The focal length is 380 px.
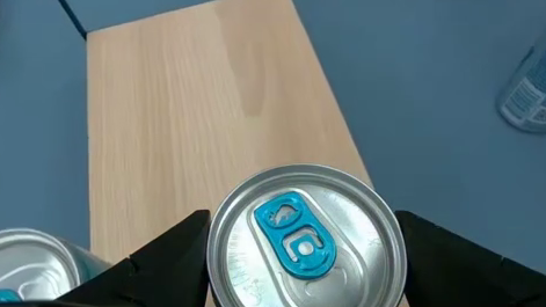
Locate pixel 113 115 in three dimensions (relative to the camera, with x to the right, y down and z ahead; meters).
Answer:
(-0.130, -0.031, 0.303)

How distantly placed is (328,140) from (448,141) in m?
0.114

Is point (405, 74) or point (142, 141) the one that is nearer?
point (142, 141)

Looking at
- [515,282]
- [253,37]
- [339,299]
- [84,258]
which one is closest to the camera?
[515,282]

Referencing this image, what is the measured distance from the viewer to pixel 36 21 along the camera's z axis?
1.450 ft

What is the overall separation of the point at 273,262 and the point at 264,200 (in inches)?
0.71

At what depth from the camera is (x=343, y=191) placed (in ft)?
0.352

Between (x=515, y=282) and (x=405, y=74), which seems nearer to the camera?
(x=515, y=282)

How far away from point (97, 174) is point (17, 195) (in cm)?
10.2

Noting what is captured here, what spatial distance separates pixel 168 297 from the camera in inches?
2.76

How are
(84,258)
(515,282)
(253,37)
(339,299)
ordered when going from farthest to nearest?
(253,37) > (84,258) > (339,299) > (515,282)

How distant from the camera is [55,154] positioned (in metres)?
0.336

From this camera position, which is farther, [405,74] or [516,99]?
[405,74]

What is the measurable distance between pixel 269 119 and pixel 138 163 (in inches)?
4.07

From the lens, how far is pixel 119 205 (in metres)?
0.259

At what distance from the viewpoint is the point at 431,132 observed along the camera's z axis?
32.2 cm

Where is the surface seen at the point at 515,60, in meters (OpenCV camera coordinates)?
(0.228, -0.087, 0.354)

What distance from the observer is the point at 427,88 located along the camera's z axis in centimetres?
34.6

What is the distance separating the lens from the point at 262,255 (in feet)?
0.323

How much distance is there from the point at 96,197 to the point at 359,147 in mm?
209

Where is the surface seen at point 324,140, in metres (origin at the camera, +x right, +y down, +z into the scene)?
(0.037, -0.009, 0.276)

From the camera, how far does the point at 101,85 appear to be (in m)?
0.321

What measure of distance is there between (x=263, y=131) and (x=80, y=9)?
31.6cm
